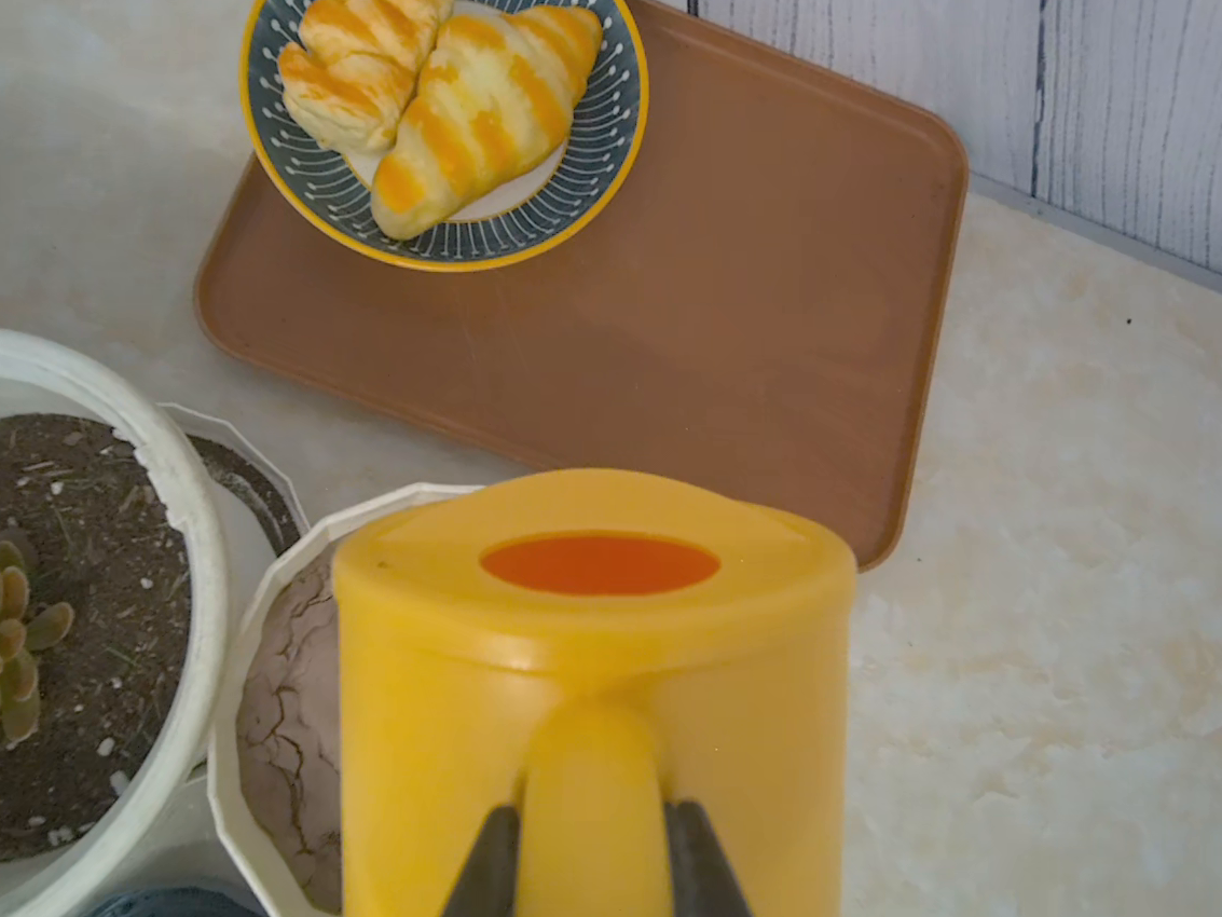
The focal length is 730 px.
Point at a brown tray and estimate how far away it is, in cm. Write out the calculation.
Position in the image: (713, 343)
Endpoints: (527, 463), (689, 18)
Size in the image = sqrt((689 - 527)^2 + (463 - 18)^2) = 474 px
Real size: about 25.7 cm
Depth = focal length * real size / size in the image = 730 * 25.7 / 474 = 39.6 cm
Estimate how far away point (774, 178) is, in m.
0.419
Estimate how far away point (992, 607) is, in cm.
39.4
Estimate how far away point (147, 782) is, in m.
0.195
